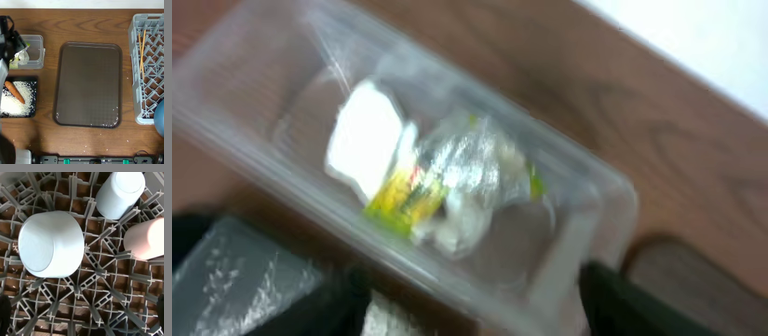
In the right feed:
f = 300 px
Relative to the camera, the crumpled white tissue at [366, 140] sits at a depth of 27.3 cm.
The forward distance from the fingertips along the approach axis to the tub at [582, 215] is 15.6 cm.
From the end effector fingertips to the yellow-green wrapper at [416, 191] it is 18.0 cm.
